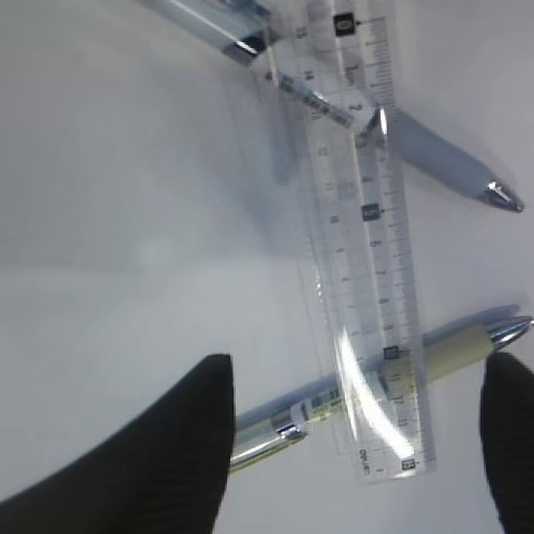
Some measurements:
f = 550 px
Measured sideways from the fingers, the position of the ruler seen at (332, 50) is 0.3 inches to the left.
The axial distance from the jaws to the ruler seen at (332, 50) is 1.7 inches.
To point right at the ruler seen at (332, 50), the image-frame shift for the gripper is up.
